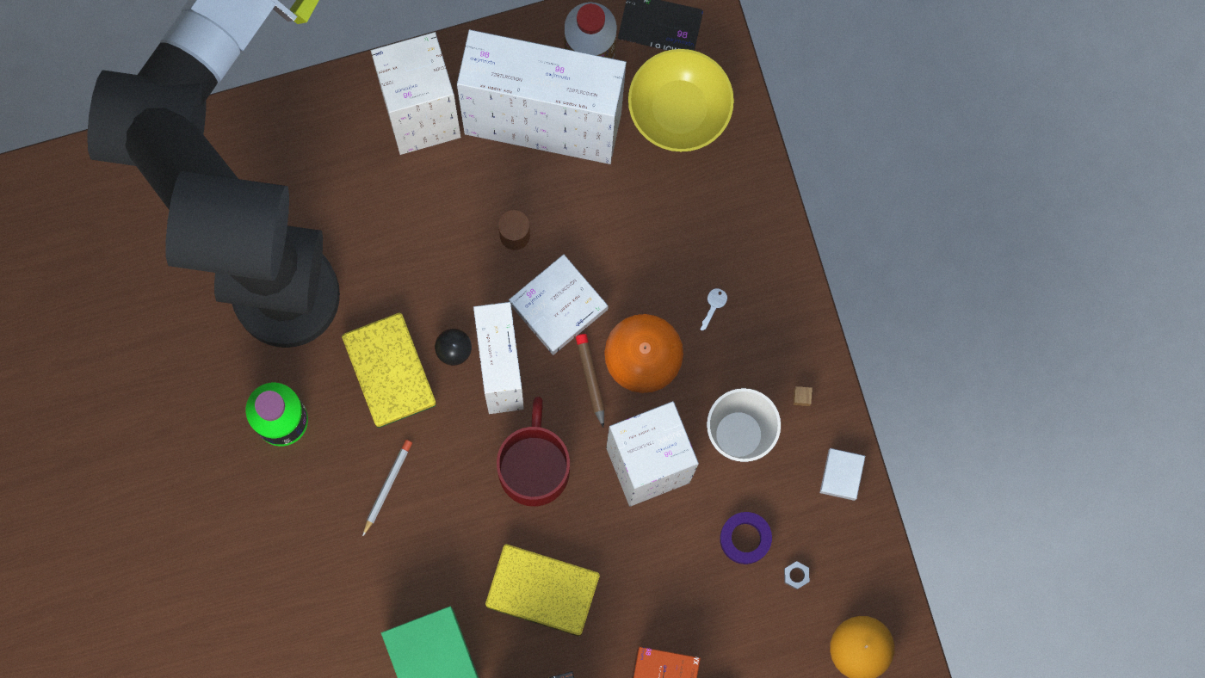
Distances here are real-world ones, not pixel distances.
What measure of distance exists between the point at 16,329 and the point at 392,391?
416 millimetres

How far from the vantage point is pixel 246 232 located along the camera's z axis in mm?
2388

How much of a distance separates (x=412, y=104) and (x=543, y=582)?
0.524 m

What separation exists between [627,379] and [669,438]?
0.162m

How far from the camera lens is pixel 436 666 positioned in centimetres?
278.0

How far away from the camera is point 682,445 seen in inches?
106.58

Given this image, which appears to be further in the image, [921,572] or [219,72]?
[921,572]

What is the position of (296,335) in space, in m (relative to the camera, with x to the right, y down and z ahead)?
(-0.328, -0.003, 2.881)

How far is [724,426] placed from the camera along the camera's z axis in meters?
2.905

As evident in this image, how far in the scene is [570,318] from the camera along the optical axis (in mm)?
2896

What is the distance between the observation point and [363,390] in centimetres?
288.5

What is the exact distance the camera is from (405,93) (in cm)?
276.0

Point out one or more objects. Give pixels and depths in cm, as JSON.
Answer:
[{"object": "bowl", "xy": [681, 100], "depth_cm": 296.0}]

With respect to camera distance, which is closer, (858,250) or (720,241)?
(720,241)

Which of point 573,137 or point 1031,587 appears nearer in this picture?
point 573,137

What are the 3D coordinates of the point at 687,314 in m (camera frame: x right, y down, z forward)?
(0.092, -0.027, 2.927)

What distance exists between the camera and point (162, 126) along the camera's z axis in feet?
8.211

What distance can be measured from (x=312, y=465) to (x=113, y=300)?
0.283 m
